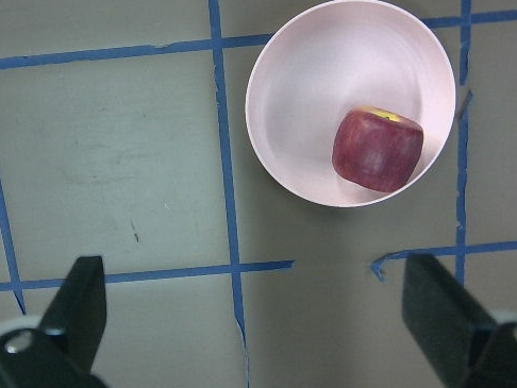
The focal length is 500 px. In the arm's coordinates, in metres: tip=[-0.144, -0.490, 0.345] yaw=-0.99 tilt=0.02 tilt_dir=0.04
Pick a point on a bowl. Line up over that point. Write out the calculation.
Bowl: pixel (349, 53)
Going straight down, the gripper lands at: (233, 120)
Gap right in the picture ≈ 0.112 m
Gap up in the picture ≈ 0.064 m
Picture right, in the arm's axes = (cos(yaw), sin(yaw)) = (cos(-0.99), sin(-0.99)) = (0.549, -0.836)
Picture up, in the arm's axes = (-sin(yaw), cos(yaw)) = (0.836, 0.549)
Move = gap right × picture right + gap up × picture up = 0.112 × (0.549, -0.836) + 0.064 × (0.836, 0.549) = (0.115, -0.058) m
Target = tip + move = (-0.144, -0.490) + (0.115, -0.058) = (-0.029, -0.548) m
Distance to move = √(0.115² + (-0.058)²) = 0.129 m
Lined up to begin with (within 0.02 m)? 0.129 ≥ 0.02, so no
